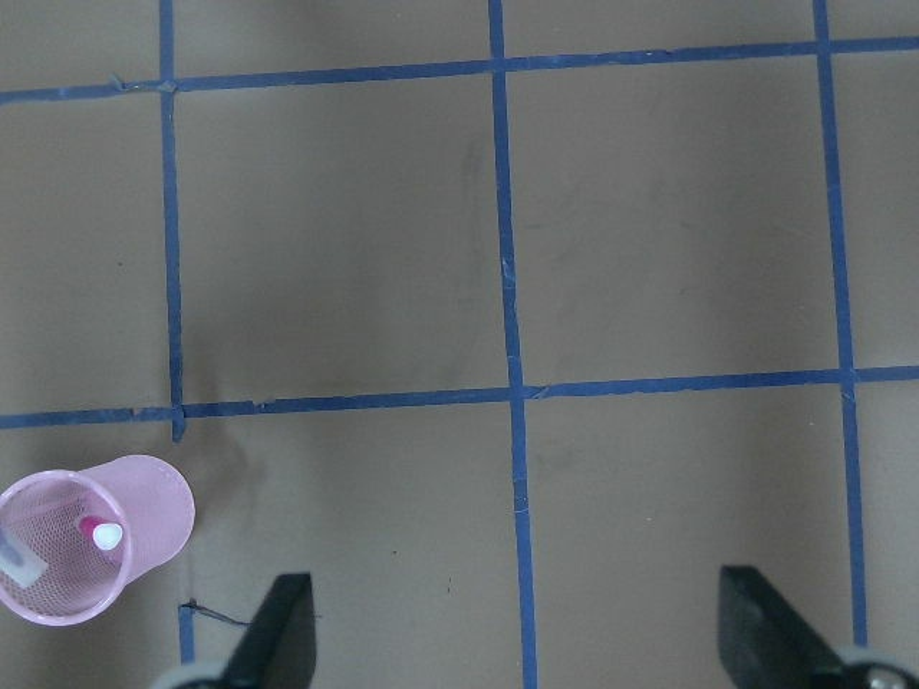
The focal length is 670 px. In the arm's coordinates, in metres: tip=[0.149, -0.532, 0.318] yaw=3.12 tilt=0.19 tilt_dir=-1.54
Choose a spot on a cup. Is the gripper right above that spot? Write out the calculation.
Cup: pixel (145, 503)
Going straight down, the gripper lands at: (487, 461)
Gap right in the picture ≈ -0.215 m
Gap up in the picture ≈ -0.015 m
Picture right, in the arm's axes = (cos(yaw), sin(yaw)) = (cos(3.12), sin(3.12)) = (-1.000, 0.022)
Picture up, in the arm's axes = (-sin(yaw), cos(yaw)) = (-0.022, -1.000)
Move = gap right × picture right + gap up × picture up = -0.215 × (-1.000, 0.022) + (-0.015) × (-0.022, -1.000) = (0.215, 0.010) m
Goal = tip + move = (0.149, -0.532) + (0.215, 0.010) = (0.364, -0.522) m
Length of the move = √(0.215² + 0.010²) = 0.215 m
Lined up (within 0.02 m)? 0.215 ≥ 0.02, so no
